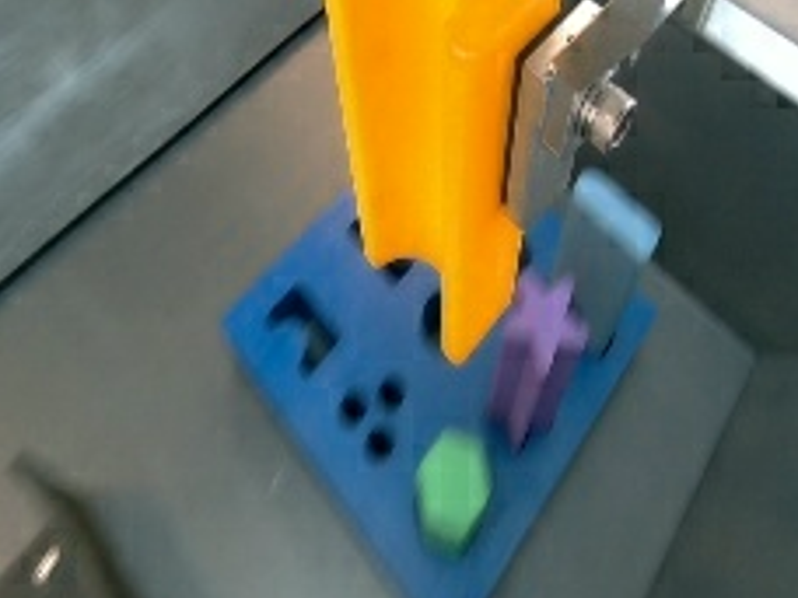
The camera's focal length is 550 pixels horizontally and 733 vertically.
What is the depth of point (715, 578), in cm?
34.2
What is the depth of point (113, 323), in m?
0.448
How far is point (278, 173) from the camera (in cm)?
51.5
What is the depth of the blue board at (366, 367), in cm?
36.4
